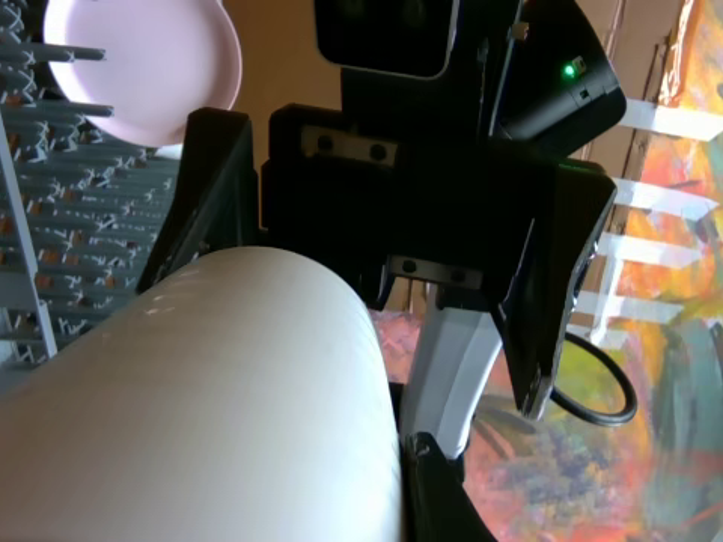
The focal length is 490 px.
Measure the straight-line distance from the surface at (145, 106) to the surface at (54, 234). Report lengths in centimeters. No need to be exact.

17 cm

Measure the straight-line distance from the surface at (77, 181) to the surface at (223, 310). Report lengths in centimeters. No need to be exact.

53 cm

Measure the straight-line distance from the surface at (719, 490) to the surface at (645, 491). Report lengths in centimeters. No need to be exact.

18 cm

From the camera, how far is the surface at (145, 106), in centimeters? No need to be exact.

55 cm

What is the depth value of the surface at (54, 234), in centimeters? No need to be exact.

51 cm

Give me the range from the camera to the surface at (719, 490). Report lengths in centimeters. No need to be exact.

113 cm

I want the one farther from the camera, the surface at (223, 310) or the surface at (77, 181).

the surface at (77, 181)

Estimate the distance between the camera and the surface at (645, 491). Report lengths in centimeters. No need to be exact.

115 cm

